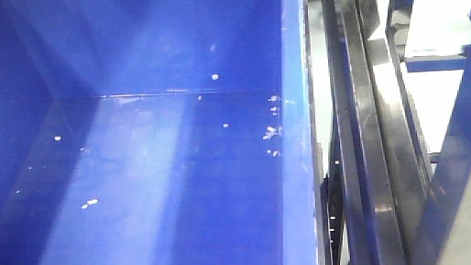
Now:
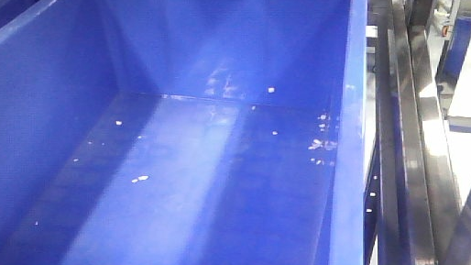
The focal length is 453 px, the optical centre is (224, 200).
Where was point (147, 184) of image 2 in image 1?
[99, 209]
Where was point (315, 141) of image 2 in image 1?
[269, 129]
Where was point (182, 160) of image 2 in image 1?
[133, 174]
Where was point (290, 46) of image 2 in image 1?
[226, 31]
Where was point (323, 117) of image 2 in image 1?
[273, 99]
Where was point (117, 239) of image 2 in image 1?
out of view
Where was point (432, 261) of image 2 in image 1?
[399, 257]
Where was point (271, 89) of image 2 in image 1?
[215, 76]
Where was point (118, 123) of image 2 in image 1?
[57, 138]
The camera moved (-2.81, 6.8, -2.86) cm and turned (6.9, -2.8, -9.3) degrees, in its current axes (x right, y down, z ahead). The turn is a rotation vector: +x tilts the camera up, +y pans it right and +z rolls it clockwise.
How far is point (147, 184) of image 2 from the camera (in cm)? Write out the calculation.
Match in image 1: (99, 209)
Lens distortion: small
With the camera's turn undone = (99, 209) rotated by (-6.9, 2.8, 9.3) degrees = (117, 245)
Disparity in y = 245 - 184 = 61 px
Pixels from centre = 245 - 200 = 45 px
Depth = (focal length * move down - pixels from centre * move ahead) / disparity = (453 * 6.8 - 45 * (-2.86)) / 61 = (3080.4 - (-128.7)) / 61 = 3209.1 / 61 = 52.6 cm
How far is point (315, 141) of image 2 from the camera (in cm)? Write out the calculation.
Match in image 1: (269, 129)
Lens distortion: small
With the camera's turn undone = (269, 129) rotated by (-6.9, 2.8, 9.3) degrees = (297, 194)
Disparity in y = 194 - 141 = 53 px
Pixels from centre = 194 - 200 = -6 px
Depth = (focal length * move down - pixels from centre * move ahead) / disparity = (453 * 6.8 - (-6) * (-2.86)) / 53 = (3080.4 - 17.16) / 53 = 3063.24 / 53 = 57.8 cm
